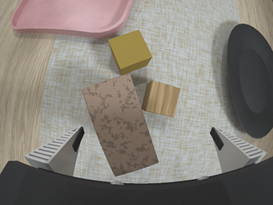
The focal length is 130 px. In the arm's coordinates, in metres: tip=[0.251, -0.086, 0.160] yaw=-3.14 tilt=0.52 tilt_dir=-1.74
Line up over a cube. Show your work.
Cube: at (160, 99)
Spot straight below the gripper: (138, 118)
Offset right in the image: about 0.019 m
Offset up in the image: about 0.025 m
Image right, in the arm's axes = (cos(yaw), sin(yaw)) = (cos(-3.14), sin(-3.14)) = (-1.000, -0.002)
Image up, in the arm's axes = (-sin(yaw), cos(yaw)) = (0.002, -1.000)
Move = offset right * image right + offset up * image up = 0.019 * (-1.000, -0.002) + 0.025 * (0.002, -1.000) = (-0.019, -0.025) m
New position = tip + move = (0.251, -0.086) + (-0.019, -0.025) = (0.232, -0.111) m
Length of the move = sqrt((-0.019)^2 + (-0.025)^2) = 0.031 m
Already lined up (within 0.02 m)? 0.031 >= 0.02, so no
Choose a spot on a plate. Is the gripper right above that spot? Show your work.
Plate: at (251, 79)
Spot straight below the gripper: (138, 118)
Offset right in the image: about 0.222 m
Offset up in the image: about 0.071 m
Image right, in the arm's axes = (cos(yaw), sin(yaw)) = (cos(-3.14), sin(-3.14)) = (-1.000, -0.002)
Image up, in the arm's axes = (-sin(yaw), cos(yaw)) = (0.002, -1.000)
Move = offset right * image right + offset up * image up = 0.222 * (-1.000, -0.002) + 0.071 * (0.002, -1.000) = (-0.222, -0.071) m
New position = tip + move = (0.251, -0.086) + (-0.222, -0.071) = (0.029, -0.157) m
Length of the move = sqrt((-0.222)^2 + (-0.071)^2) = 0.233 m
Lined up (within 0.02 m)? 0.233 >= 0.02, so no
